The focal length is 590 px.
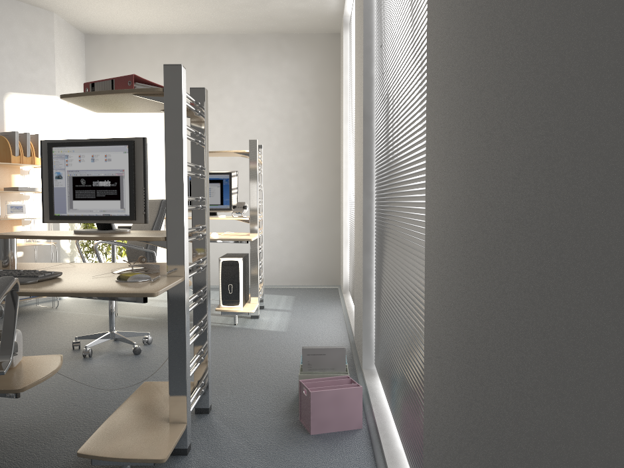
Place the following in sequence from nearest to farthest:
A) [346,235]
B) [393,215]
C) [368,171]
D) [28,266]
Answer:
[393,215] → [28,266] → [368,171] → [346,235]

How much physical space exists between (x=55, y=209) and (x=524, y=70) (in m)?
2.40

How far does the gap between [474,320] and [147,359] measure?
129 inches

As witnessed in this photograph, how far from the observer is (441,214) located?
1.21m

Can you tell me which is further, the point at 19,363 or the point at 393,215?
the point at 19,363

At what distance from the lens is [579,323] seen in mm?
565

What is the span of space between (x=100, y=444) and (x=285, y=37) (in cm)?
565

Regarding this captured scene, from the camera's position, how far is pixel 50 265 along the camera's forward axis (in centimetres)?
277

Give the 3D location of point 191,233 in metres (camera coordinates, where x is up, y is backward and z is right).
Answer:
(0.00, -2.80, -0.57)

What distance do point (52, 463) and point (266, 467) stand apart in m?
0.85

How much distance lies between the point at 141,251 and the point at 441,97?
3250 mm

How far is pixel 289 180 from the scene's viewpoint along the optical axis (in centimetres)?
697

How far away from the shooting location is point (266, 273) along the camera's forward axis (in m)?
7.04

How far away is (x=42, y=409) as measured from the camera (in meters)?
2.93

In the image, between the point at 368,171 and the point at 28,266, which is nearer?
the point at 28,266

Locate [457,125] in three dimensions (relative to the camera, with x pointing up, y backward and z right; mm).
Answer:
(197, -1067, 263)

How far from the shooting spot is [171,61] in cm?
691

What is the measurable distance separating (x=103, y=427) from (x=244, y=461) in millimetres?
576

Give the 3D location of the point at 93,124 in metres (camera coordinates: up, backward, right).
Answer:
(1.29, -6.97, -2.58)

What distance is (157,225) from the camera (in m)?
4.03

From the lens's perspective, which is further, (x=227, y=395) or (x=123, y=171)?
(x=227, y=395)

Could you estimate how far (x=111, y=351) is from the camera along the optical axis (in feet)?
13.3

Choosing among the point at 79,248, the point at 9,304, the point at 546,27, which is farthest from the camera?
the point at 79,248
